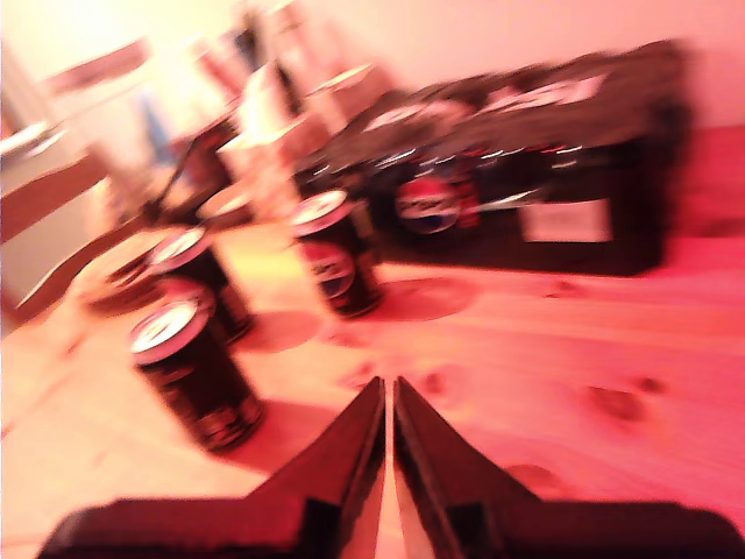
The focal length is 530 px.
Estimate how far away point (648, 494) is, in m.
0.294
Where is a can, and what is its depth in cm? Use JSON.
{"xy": [177, 346], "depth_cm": 37.9}
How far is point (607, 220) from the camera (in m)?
0.426
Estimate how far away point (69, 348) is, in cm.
68.7
